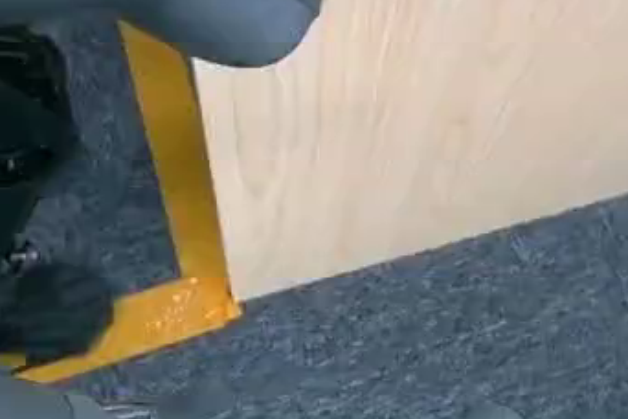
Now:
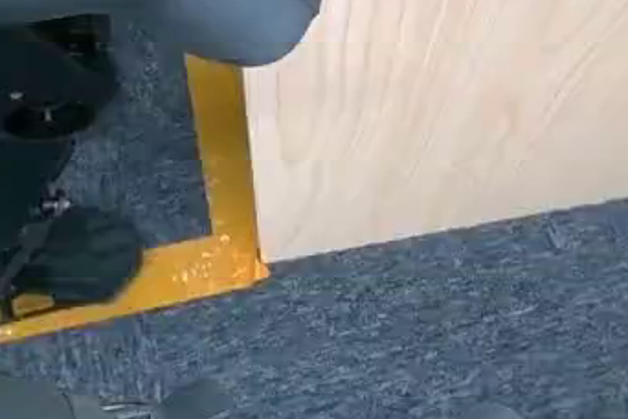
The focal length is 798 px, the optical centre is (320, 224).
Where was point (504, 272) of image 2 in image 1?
[474, 289]
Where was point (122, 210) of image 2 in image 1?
[89, 262]
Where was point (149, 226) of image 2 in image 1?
[118, 276]
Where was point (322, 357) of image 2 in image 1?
[303, 390]
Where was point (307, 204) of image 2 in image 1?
[274, 238]
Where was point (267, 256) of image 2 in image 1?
[238, 294]
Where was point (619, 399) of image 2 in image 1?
[599, 403]
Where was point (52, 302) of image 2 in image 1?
[25, 360]
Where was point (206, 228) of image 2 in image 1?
[174, 272]
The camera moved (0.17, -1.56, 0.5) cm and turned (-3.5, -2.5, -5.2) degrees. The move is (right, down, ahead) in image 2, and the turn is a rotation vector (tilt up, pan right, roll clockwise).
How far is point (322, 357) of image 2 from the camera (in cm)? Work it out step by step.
Match in image 1: (303, 390)
Lens distortion: small
Corrected for the turn = (303, 390) rotated by (3.5, 2.5, 5.2) degrees = (325, 339)
Disparity in y = 339 − 357 = -18 px
Pixels from centre = 339 − 224 = 115 px
Depth = (focal length × move down − pixels from centre × move ahead) ÷ disparity = (798 × (-1.56) − 115 × 0.5) ÷ (-18) = (-1244.88 − 57.5) ÷ (-18) = -1302.38 ÷ (-18) = 72.4 cm
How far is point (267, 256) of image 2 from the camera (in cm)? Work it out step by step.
Match in image 1: (238, 294)
Lens distortion: small
Corrected for the turn = (238, 294) rotated by (3.5, 2.5, 5.2) degrees = (269, 239)
Disparity in y = 239 − 256 = -17 px
Pixels from centre = 239 − 224 = 15 px
Depth = (focal length × move down − pixels from centre × move ahead) ÷ disparity = (798 × (-1.56) − 15 × 0.5) ÷ (-17) = (-1244.88 − 7.5) ÷ (-17) = -1252.38 ÷ (-17) = 73.7 cm
